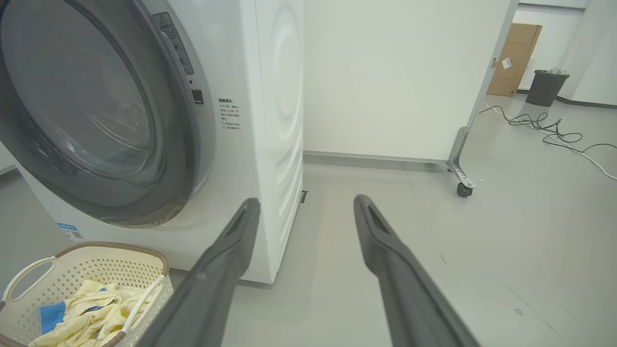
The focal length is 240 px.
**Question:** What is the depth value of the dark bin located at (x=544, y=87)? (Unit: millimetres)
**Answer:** 2104 mm

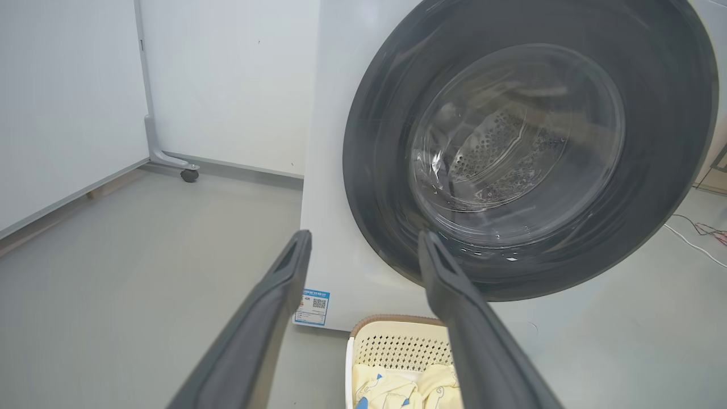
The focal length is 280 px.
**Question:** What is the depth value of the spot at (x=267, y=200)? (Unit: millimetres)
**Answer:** 1034 mm

